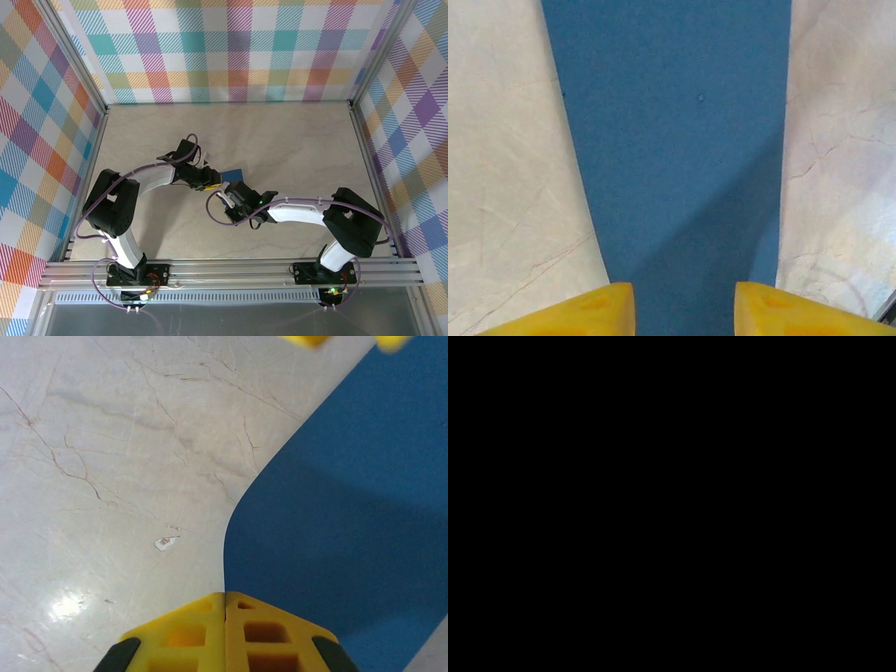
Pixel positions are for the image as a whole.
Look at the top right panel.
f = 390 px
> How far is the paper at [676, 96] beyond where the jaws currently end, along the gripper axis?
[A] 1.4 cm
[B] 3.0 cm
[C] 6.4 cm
C
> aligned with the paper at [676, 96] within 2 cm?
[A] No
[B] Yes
A
